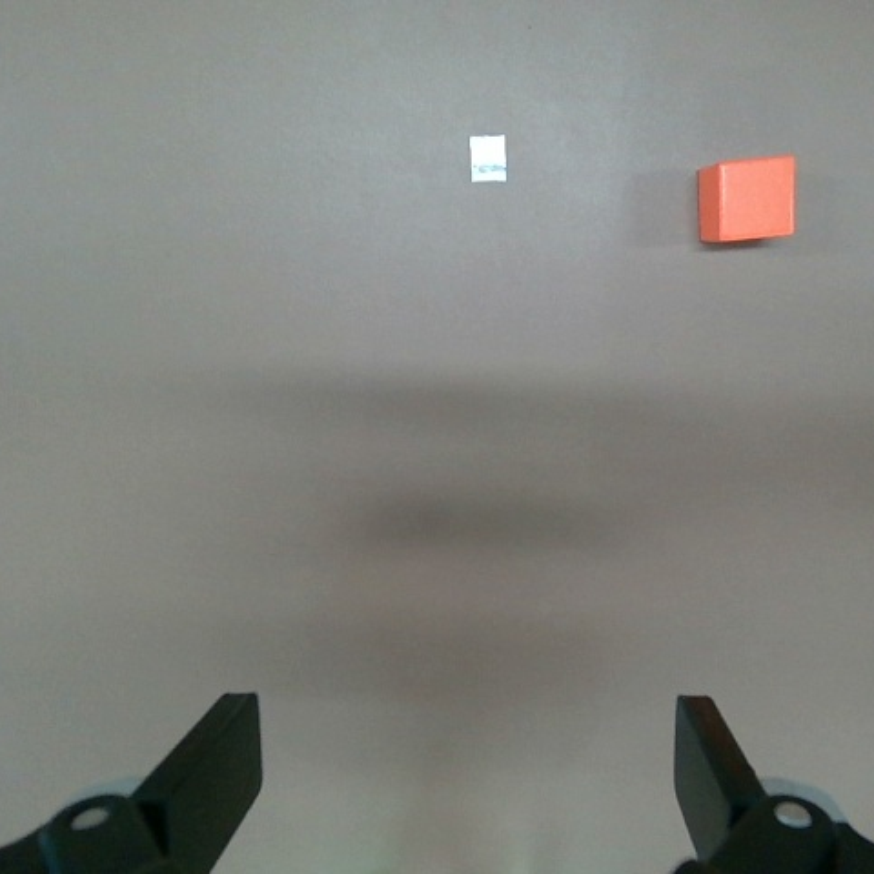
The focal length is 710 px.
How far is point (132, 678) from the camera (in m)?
0.58
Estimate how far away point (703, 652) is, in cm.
59.4
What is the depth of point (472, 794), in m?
0.63
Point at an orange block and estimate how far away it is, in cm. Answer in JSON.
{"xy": [745, 195], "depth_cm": 45.1}
